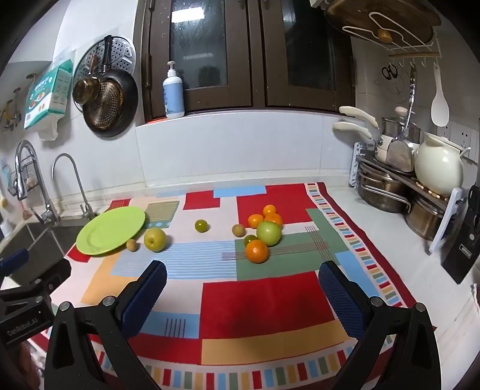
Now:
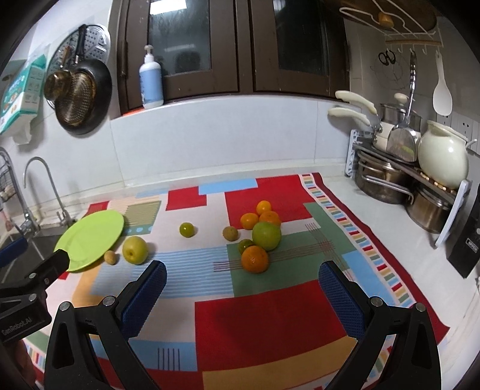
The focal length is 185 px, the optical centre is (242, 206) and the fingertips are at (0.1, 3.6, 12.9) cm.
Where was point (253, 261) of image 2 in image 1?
[255, 252]
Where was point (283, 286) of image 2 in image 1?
[279, 274]
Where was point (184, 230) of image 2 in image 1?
[198, 226]
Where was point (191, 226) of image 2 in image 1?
[205, 223]
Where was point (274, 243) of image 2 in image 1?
[274, 239]
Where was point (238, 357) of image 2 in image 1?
[235, 329]
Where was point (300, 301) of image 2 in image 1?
[293, 287]
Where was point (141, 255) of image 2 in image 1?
[161, 243]
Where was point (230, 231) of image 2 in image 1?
[238, 228]
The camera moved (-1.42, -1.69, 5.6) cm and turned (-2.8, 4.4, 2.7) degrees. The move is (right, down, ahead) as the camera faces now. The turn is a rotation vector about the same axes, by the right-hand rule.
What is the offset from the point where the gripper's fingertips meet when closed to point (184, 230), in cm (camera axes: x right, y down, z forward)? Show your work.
Same point in image 1: (198, 226)
Lens distortion: too large to triangulate
Depth ≈ 33.7 cm
Right of the camera ≈ -11.1 cm
Down from the camera ≈ 4.6 cm
From the fingertips = (right, down, depth) - fingertips = (-11.1, 4.6, 33.7) - (0.1, 3.6, 12.9) = (-11.2, 1.0, 20.8) cm
Would closing now pinch that exact spot? no
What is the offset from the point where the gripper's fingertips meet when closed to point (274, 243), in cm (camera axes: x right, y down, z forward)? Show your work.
Same point in image 1: (274, 239)
Lens distortion: small
Without the rotation = (274, 239) rotated by (2.8, -4.4, -2.7) degrees = (261, 228)
Disparity in y = 228 - 243 = -15 px
Pixels from centre = 228 - 206 = 22 px
Depth = (focal length * move down - pixels from centre * move ahead) / disparity = (185 * (-1.69) - 22 * 5.6) / (-15) = (-312.65 - 123.2) / (-15) = -435.85 / (-15) = 29.1 cm
Right of the camera = (x - centre x) * depth / focal length = (274 - 242) * 29.1 / 185 = 5.0 cm
Down from the camera = (y - centre y) * depth / focal length = (243 - 206) * 29.1 / 185 = 5.8 cm
From the fingertips = (right, down, depth) - fingertips = (5.0, 5.8, 29.1) - (0.1, 3.6, 12.9) = (4.9, 2.2, 16.2) cm
Would closing now pinch that exact spot? no
